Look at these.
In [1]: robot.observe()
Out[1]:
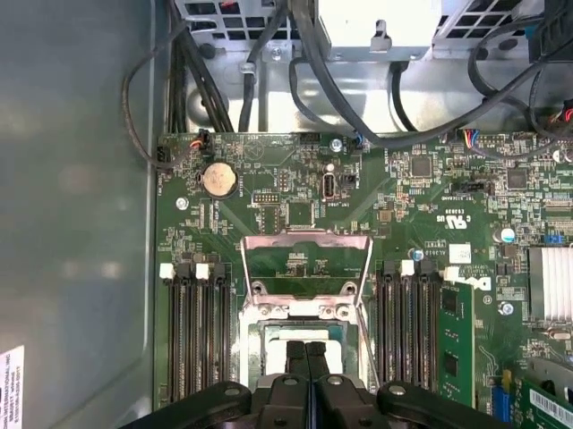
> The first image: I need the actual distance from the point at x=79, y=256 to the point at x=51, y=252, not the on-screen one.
1.8 centimetres
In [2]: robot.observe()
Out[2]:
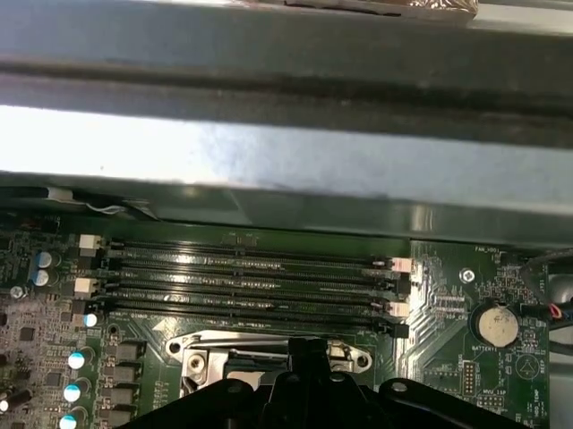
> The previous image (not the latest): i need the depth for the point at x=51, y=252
12.5 centimetres
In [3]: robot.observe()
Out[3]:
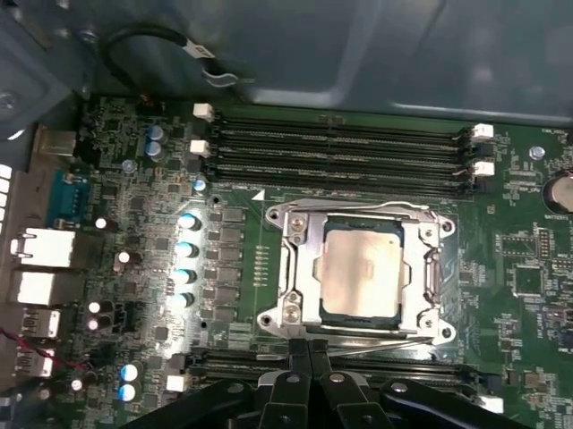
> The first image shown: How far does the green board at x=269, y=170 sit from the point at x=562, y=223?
18.0 centimetres
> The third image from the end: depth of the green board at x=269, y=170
21.8 centimetres
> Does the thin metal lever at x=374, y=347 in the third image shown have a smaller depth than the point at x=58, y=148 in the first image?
Nope
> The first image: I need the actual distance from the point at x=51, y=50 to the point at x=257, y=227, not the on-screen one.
13.1 centimetres
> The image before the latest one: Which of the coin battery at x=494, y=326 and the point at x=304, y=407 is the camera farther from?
The coin battery at x=494, y=326
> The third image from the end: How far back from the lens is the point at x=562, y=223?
21.2 centimetres
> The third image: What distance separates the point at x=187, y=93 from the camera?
19.7 centimetres
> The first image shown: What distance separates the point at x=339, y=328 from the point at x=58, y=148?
16.5 centimetres
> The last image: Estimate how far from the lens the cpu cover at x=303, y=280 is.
18.2 centimetres
